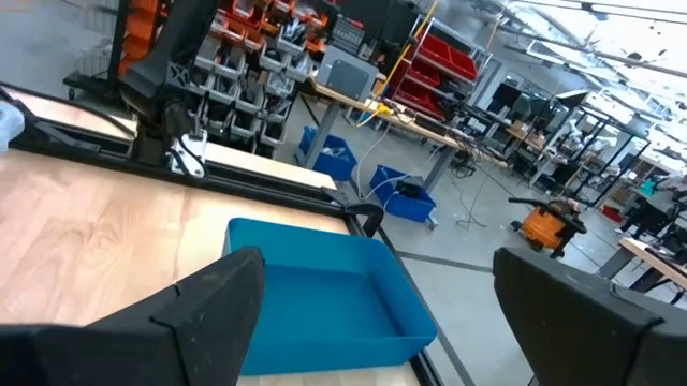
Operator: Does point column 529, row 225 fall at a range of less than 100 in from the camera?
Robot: No.
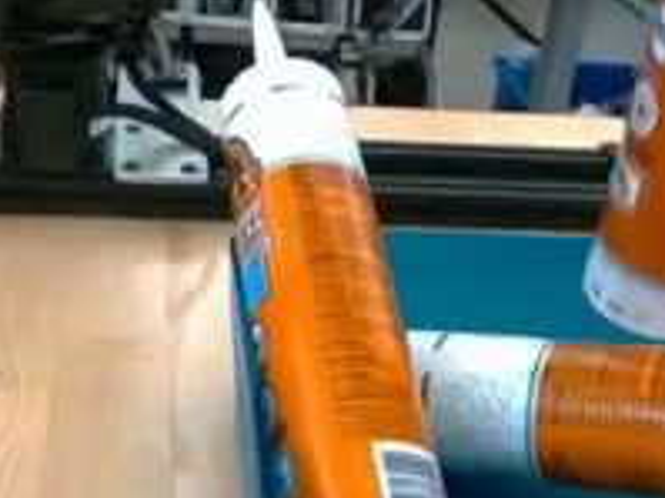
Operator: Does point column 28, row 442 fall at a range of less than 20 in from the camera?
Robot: Yes.
